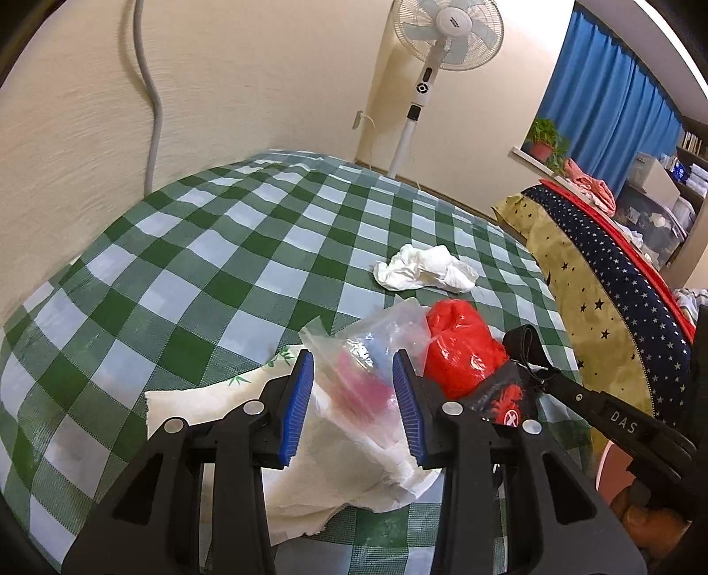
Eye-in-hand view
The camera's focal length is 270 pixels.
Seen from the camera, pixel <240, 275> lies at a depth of 18.1cm.
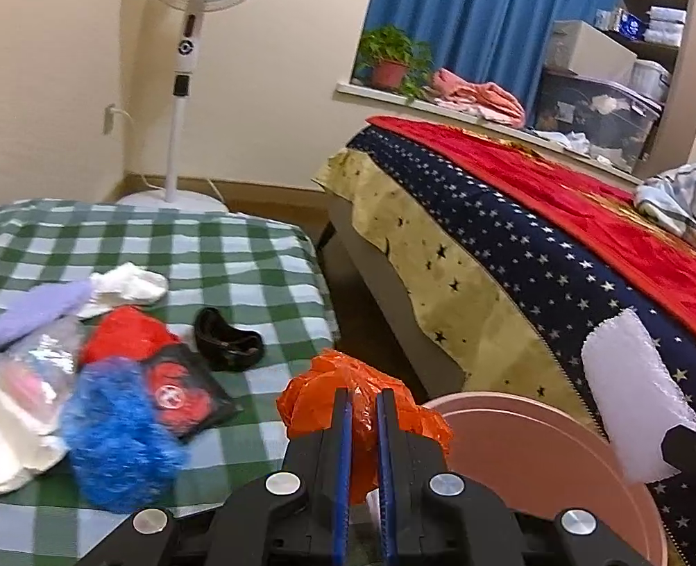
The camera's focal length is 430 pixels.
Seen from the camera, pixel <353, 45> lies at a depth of 140.5cm.
